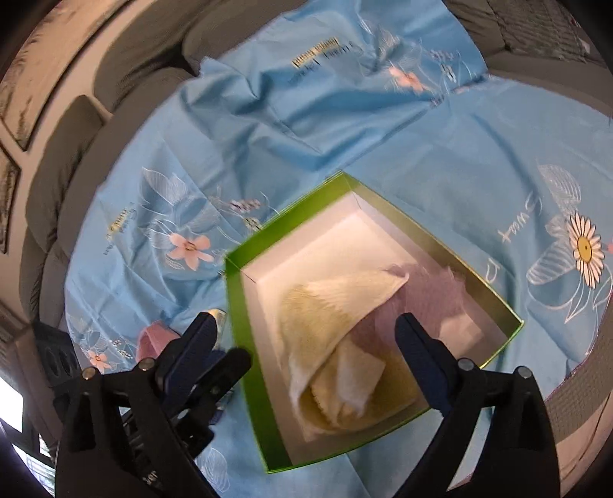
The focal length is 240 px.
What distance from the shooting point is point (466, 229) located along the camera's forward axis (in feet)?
0.678

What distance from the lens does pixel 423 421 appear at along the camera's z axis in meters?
0.138

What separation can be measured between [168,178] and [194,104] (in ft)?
0.476

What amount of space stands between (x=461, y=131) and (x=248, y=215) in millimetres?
406

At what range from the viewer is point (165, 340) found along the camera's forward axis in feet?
1.298

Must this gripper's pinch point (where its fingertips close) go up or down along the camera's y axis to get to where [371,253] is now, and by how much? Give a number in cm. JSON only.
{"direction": "up", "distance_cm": 3.2}

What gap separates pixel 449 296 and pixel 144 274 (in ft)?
1.694

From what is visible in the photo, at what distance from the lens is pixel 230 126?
36.5 centimetres

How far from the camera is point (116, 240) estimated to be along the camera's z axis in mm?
376

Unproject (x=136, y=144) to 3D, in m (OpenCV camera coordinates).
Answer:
(-0.340, -0.209, 0.339)

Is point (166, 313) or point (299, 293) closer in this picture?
point (299, 293)

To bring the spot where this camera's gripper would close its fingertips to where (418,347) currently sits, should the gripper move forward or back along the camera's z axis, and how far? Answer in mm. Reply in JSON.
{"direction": "back", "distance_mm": 48}

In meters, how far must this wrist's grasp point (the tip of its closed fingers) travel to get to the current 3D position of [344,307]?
0.056

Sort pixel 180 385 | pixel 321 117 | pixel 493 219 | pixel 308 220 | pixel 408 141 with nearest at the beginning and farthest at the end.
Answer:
1. pixel 180 385
2. pixel 493 219
3. pixel 308 220
4. pixel 408 141
5. pixel 321 117

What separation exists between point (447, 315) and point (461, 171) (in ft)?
0.671

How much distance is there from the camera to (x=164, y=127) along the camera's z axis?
0.317 meters

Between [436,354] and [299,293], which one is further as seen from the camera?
[299,293]

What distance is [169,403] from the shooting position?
5.7 cm

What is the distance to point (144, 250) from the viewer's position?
390 millimetres

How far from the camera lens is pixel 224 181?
14.86 inches

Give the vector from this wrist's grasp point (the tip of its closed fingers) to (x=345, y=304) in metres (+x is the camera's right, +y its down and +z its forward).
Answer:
(0.029, 0.006, 0.051)

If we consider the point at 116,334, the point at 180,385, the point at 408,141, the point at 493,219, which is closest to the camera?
the point at 180,385

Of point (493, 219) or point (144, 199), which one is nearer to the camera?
point (493, 219)

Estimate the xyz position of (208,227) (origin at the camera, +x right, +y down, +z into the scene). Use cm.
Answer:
(-18.4, -4.2, 40.5)

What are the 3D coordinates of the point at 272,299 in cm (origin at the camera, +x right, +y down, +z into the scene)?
(-4.8, 6.7, 31.2)

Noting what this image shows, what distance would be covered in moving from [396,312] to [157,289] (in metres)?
0.474

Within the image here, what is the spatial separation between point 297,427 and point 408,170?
35.0 centimetres
